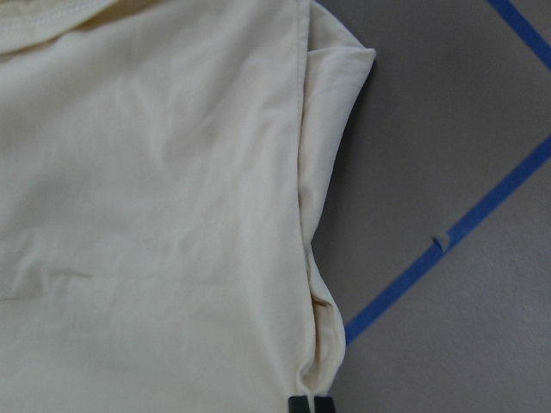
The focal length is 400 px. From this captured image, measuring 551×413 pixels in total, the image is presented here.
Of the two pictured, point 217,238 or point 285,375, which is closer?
point 285,375

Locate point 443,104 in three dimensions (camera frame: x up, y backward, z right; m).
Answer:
(0.061, -0.243, 0.102)

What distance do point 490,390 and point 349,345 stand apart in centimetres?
9.0

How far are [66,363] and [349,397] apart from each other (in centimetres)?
17.0

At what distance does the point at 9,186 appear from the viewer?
233 mm

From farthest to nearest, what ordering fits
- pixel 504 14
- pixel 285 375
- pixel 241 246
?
1. pixel 504 14
2. pixel 241 246
3. pixel 285 375

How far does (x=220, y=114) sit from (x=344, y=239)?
0.347 ft

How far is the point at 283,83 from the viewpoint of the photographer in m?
0.224

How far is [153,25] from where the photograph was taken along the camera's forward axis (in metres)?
0.231

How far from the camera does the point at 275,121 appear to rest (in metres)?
0.221

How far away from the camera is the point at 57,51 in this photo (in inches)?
9.11

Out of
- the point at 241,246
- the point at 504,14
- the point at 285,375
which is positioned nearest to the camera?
the point at 285,375

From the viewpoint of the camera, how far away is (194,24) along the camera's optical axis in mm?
232

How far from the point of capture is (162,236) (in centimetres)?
23.5

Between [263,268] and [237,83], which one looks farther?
[237,83]

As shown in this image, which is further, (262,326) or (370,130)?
(370,130)

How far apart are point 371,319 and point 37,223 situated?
208mm

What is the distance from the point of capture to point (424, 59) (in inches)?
9.55

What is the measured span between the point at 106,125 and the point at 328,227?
14.5cm

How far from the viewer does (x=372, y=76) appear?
0.243 metres

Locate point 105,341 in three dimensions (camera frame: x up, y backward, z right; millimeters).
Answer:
(-80, -233, -100)

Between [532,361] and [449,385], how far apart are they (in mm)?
52

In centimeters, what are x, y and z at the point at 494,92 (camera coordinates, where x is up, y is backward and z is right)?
(6.9, -24.2, 13.3)
